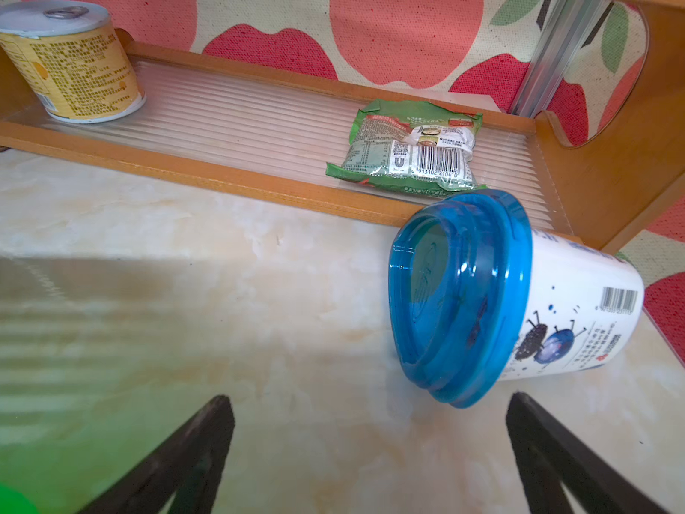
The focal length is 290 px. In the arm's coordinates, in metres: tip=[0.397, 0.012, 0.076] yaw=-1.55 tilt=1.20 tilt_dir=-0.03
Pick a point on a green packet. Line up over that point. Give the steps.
Green packet: at (411, 140)
Going straight down, the gripper lands at: (353, 448)
Gap right in the picture ≈ 0.039 m
Gap up in the picture ≈ 0.200 m
Picture right, in the arm's axes = (cos(yaw), sin(yaw)) = (cos(-1.55), sin(-1.55)) = (0.021, -1.000)
Picture up, in the arm's axes = (-sin(yaw), cos(yaw)) = (1.000, 0.021)
Move = gap right × picture right + gap up × picture up = 0.039 × (0.021, -1.000) + 0.200 × (1.000, 0.021) = (0.201, -0.035) m
Goal = tip + move = (0.397, 0.012) + (0.201, -0.035) = (0.598, -0.023) m
Distance to move = √(0.201² + (-0.035)²) = 0.204 m
Already lined up (within 0.02 m)? 0.204 ≥ 0.02, so no
